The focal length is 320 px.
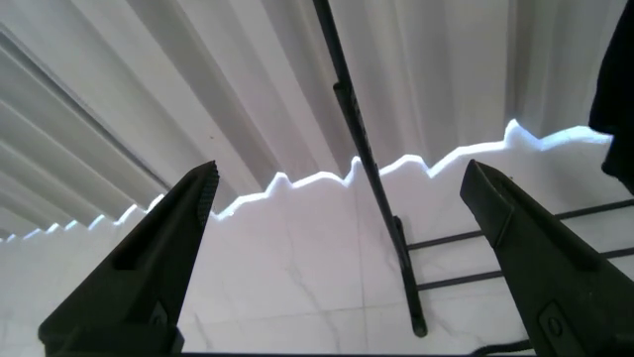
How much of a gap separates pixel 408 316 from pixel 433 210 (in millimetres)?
371

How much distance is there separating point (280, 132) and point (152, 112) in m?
0.44

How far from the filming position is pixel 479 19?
0.86 m

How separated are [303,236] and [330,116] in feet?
1.49

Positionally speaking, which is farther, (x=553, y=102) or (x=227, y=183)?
(x=227, y=183)

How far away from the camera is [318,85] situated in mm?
1045

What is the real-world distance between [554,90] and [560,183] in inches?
11.63

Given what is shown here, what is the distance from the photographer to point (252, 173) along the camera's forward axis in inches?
51.68

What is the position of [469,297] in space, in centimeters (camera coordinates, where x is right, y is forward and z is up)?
(44.0, 91.5, -33.9)

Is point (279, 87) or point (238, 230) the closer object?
point (279, 87)

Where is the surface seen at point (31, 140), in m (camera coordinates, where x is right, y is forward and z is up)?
(-1.112, 1.255, 0.152)

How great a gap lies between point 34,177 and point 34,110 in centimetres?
42.4

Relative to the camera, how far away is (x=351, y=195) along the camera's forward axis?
4.137ft

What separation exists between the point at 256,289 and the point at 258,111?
2.057 feet

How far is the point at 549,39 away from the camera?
0.88m

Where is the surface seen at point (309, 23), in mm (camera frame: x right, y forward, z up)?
(-14, 900, 436)

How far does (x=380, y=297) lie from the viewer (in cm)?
99.3

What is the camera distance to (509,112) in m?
1.10

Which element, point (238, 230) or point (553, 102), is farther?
point (238, 230)

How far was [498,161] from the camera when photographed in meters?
1.14

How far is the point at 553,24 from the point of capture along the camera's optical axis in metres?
0.84
